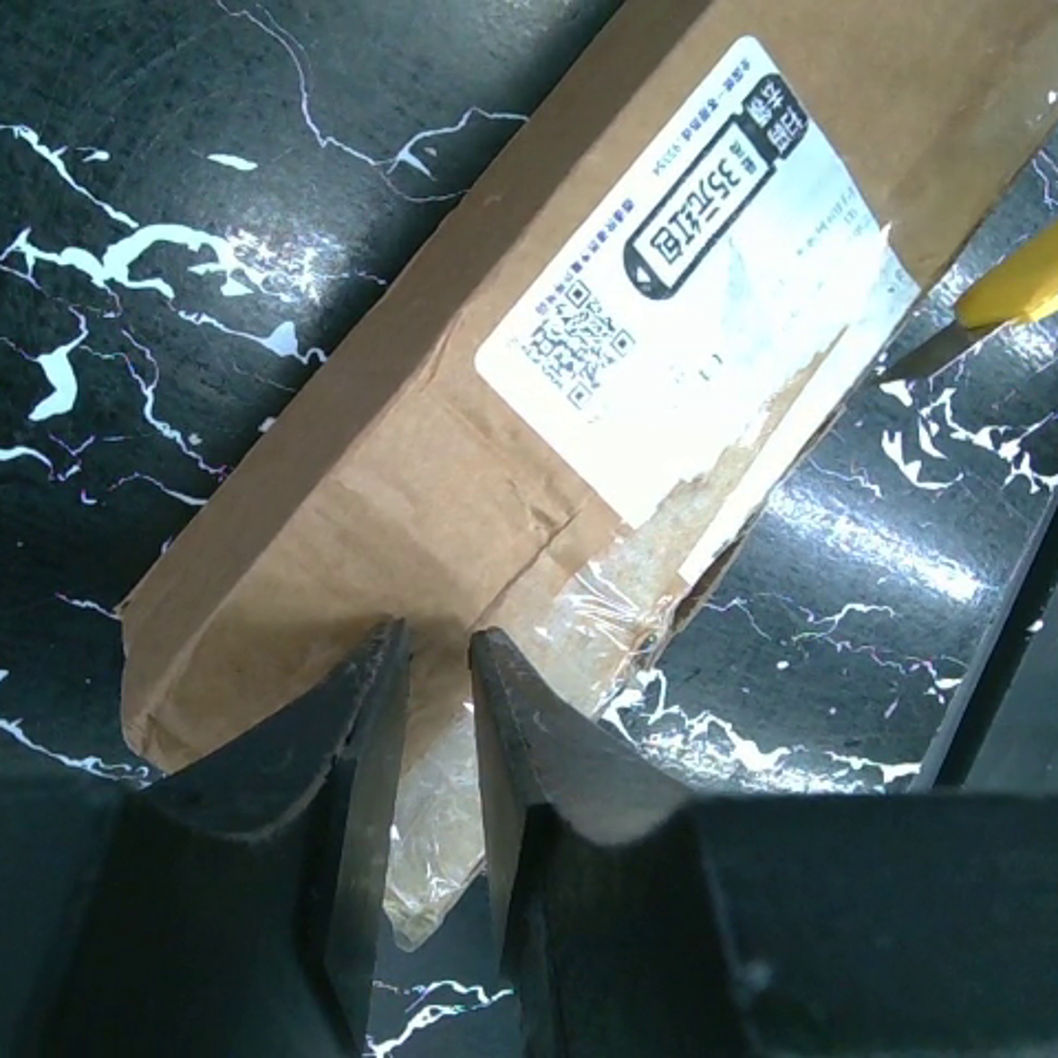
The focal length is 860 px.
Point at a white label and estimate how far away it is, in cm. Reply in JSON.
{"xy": [735, 258], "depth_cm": 15.2}
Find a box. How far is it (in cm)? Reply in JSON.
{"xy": [567, 406], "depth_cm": 14.7}
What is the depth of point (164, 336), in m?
0.19
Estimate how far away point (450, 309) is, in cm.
14.0
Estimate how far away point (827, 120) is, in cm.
15.2
